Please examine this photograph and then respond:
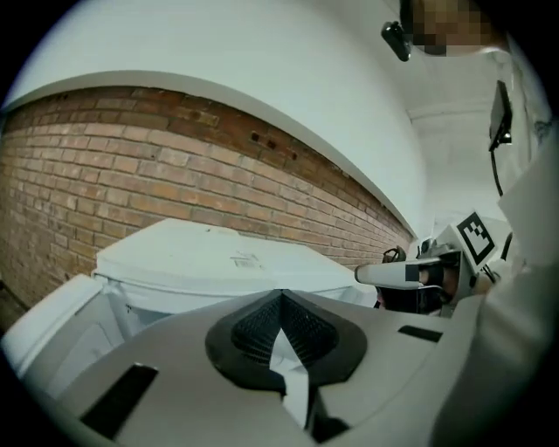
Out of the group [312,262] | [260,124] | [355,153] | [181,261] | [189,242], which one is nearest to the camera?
[181,261]

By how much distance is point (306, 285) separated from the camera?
0.18 m

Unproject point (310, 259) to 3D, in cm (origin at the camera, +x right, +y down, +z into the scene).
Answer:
(7.5, 9.1, 32.0)

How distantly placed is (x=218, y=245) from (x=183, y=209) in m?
0.32

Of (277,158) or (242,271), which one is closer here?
(242,271)

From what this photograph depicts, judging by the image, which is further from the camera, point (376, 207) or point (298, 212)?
point (376, 207)

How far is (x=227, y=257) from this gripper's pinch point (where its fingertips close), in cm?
10.5

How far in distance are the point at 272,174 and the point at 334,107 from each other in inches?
16.64

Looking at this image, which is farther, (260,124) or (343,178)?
(343,178)

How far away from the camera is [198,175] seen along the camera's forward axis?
410mm

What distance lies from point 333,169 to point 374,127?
40.8cm

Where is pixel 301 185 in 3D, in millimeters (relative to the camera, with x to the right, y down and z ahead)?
(102, -184, 612)

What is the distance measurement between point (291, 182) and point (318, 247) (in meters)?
0.40

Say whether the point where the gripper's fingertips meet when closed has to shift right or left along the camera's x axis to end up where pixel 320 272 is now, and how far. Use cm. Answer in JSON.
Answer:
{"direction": "right", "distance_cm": 7.2}

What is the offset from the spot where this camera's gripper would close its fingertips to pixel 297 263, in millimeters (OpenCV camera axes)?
(27, 29, 158)

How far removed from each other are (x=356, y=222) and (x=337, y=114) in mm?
704

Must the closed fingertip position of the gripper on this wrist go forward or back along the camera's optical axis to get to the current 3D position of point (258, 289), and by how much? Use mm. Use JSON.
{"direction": "forward", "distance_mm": 26}

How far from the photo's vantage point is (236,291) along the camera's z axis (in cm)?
12.2

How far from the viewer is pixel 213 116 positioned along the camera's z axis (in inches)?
15.00

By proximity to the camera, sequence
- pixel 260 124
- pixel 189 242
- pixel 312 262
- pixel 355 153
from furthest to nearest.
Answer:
pixel 355 153, pixel 260 124, pixel 312 262, pixel 189 242

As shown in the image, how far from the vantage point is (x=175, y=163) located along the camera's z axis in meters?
0.36

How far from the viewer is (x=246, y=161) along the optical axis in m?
0.48

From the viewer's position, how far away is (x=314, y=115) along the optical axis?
41.6 centimetres

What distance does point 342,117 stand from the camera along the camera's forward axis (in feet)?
1.57

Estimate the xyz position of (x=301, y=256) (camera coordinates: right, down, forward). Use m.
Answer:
(0.055, 0.084, 0.331)

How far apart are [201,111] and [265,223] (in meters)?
0.52

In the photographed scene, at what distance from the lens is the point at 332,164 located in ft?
2.22
